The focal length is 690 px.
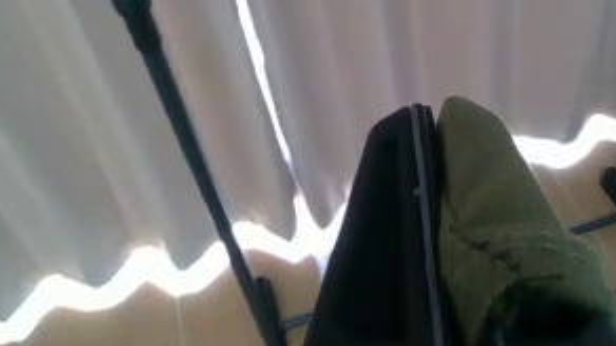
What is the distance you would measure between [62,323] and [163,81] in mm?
837

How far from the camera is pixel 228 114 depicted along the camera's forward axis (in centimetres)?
114.6

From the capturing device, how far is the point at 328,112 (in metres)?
1.205

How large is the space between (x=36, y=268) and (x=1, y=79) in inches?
18.87

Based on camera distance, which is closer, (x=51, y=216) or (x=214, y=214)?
(x=214, y=214)

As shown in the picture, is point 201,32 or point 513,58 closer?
point 201,32

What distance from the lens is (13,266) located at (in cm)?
133.9

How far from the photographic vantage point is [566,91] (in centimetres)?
128.8

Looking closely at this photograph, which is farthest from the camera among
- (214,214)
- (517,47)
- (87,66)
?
(517,47)

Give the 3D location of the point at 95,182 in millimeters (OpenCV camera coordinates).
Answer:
(-358, 12, 1218)

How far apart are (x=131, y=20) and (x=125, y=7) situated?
0.044 feet

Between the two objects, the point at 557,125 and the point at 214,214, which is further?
the point at 557,125

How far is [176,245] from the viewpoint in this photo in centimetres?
132.5

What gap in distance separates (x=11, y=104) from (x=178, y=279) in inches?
18.99

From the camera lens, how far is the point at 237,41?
1.035m

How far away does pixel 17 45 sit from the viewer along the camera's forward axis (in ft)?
3.257

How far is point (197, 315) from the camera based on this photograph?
4.356 ft

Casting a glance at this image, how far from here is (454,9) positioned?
109.4cm

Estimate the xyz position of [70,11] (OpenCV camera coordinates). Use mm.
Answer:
(-311, -216, 940)

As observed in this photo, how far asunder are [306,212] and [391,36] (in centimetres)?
41.7

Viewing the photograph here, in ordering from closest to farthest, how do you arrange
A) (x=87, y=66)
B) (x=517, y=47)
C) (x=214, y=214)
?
(x=214, y=214), (x=87, y=66), (x=517, y=47)

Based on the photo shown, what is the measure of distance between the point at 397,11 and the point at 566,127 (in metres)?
0.501

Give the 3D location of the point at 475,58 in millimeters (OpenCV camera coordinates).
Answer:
(289, -203, 1168)
